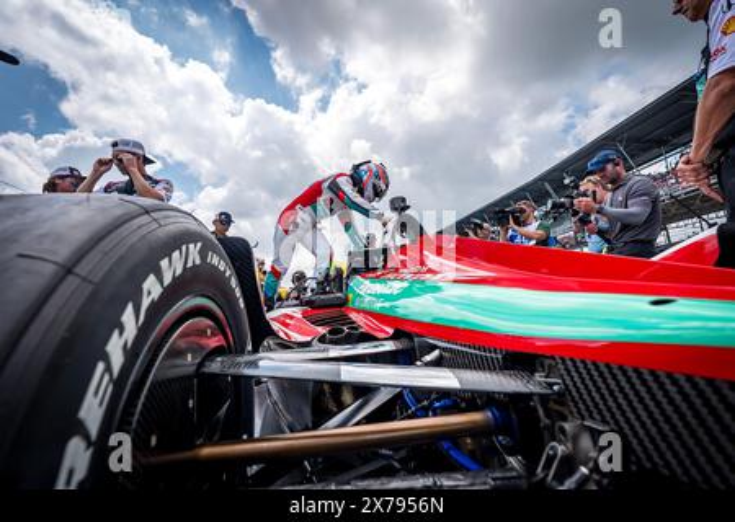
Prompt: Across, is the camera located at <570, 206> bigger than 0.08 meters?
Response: yes

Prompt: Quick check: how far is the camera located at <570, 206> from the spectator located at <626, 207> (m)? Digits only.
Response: 0.54

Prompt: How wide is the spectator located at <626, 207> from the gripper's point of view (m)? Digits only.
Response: 0.55

